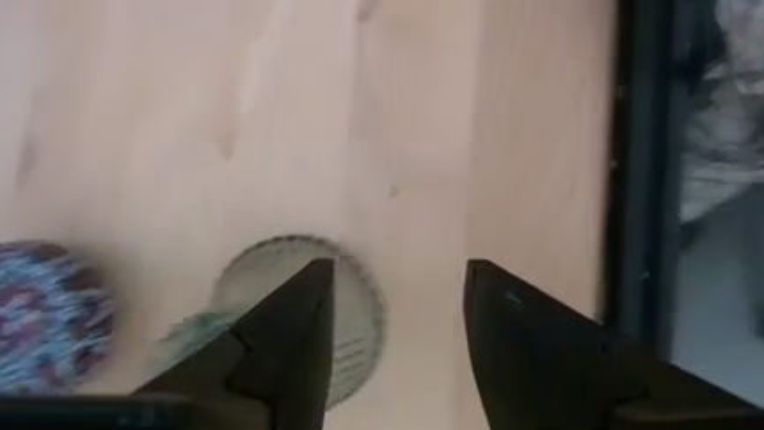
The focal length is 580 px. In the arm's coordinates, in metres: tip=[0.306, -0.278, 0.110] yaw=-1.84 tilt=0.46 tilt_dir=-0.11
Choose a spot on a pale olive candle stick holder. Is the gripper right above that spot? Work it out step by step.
Pale olive candle stick holder: at (358, 324)
Spot straight below the gripper: (397, 265)
Offset right in the picture ~ -0.015 m
Offset up in the picture ~ -0.023 m
Picture right, in the arm's axes = (cos(yaw), sin(yaw)) = (cos(-1.84), sin(-1.84)) = (-0.266, -0.964)
Picture up, in the arm's axes = (-sin(yaw), cos(yaw)) = (0.964, -0.266)
Move = offset right * picture right + offset up * picture up = -0.015 * (-0.266, -0.964) + (-0.023) * (0.964, -0.266) = (-0.018, 0.021) m
New position = tip + move = (0.306, -0.278) + (-0.018, 0.021) = (0.288, -0.257) m
Distance to move = sqrt((-0.018)**2 + 0.021**2) = 0.028 m
Lined up (within 0.02 m)? 0.028 >= 0.02, so no
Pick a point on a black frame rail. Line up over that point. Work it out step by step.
Black frame rail: at (645, 125)
Spot straight below the gripper: (397, 265)
Offset right in the picture ~ 0.091 m
Offset up in the picture ~ 0.050 m
Picture right, in the arm's axes = (cos(yaw), sin(yaw)) = (cos(-1.84), sin(-1.84)) = (-0.266, -0.964)
Picture up, in the arm's axes = (-sin(yaw), cos(yaw)) = (0.964, -0.266)
Move = offset right * picture right + offset up * picture up = 0.091 * (-0.266, -0.964) + 0.050 * (0.964, -0.266) = (0.024, -0.101) m
New position = tip + move = (0.306, -0.278) + (0.024, -0.101) = (0.330, -0.379) m
Distance to move = sqrt(0.024**2 + (-0.101)**2) = 0.104 m
Lined up to begin with (within 0.02 m)? 0.104 >= 0.02, so no
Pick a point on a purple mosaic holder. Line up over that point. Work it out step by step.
Purple mosaic holder: at (13, 318)
Spot straight below the gripper: (397, 265)
Offset right in the picture ~ -0.130 m
Offset up in the picture ~ -0.016 m
Picture right, in the arm's axes = (cos(yaw), sin(yaw)) = (cos(-1.84), sin(-1.84)) = (-0.266, -0.964)
Picture up, in the arm's axes = (-sin(yaw), cos(yaw)) = (0.964, -0.266)
Move = offset right * picture right + offset up * picture up = -0.130 * (-0.266, -0.964) + (-0.016) * (0.964, -0.266) = (0.019, 0.130) m
New position = tip + move = (0.306, -0.278) + (0.019, 0.130) = (0.325, -0.148) m
Distance to move = sqrt(0.019**2 + 0.130**2) = 0.131 m
Lined up to begin with (within 0.02 m)? 0.131 >= 0.02, so no
